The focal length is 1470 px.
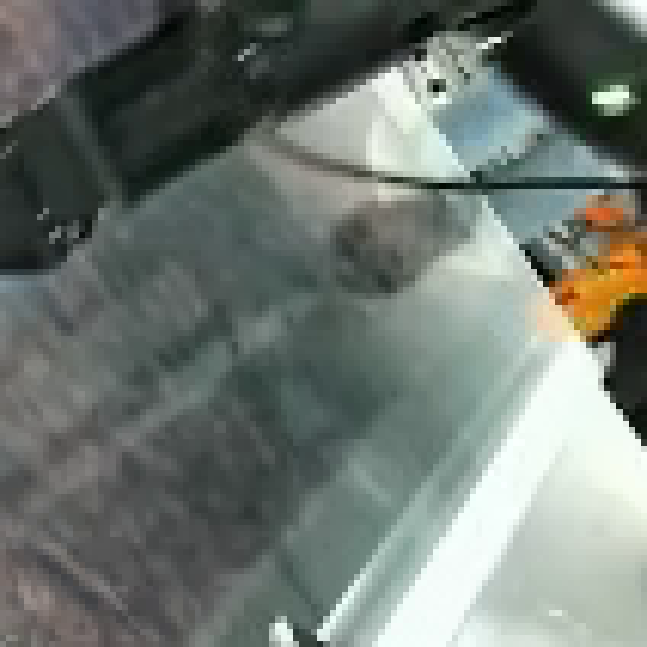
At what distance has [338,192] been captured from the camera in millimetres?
1037

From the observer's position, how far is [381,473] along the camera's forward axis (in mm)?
924

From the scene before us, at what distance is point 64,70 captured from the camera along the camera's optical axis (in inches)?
33.57

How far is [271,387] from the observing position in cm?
86.9

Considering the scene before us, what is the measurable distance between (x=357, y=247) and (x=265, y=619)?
0.334m

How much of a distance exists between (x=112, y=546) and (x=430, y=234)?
49.1 centimetres

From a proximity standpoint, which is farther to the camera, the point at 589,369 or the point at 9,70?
the point at 589,369

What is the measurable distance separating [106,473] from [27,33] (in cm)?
27.7

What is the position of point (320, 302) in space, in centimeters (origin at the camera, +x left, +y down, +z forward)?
(0.2, -1.4, 95.5)

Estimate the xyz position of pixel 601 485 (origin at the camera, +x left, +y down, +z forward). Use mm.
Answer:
(-215, 127, 1166)

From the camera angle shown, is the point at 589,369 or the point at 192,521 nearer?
the point at 192,521

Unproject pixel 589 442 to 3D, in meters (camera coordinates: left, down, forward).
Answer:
(-0.207, 0.094, 1.181)

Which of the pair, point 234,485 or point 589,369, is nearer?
point 234,485

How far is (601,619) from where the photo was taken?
3.494 ft

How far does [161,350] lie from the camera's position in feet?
2.621

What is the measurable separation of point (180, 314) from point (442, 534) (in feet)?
0.795

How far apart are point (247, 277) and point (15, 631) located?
335 mm

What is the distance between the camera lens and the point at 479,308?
44.44 inches

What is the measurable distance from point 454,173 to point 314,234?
9.91 inches

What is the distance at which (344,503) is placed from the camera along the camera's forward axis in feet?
2.878

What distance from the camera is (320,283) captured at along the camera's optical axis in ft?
3.166
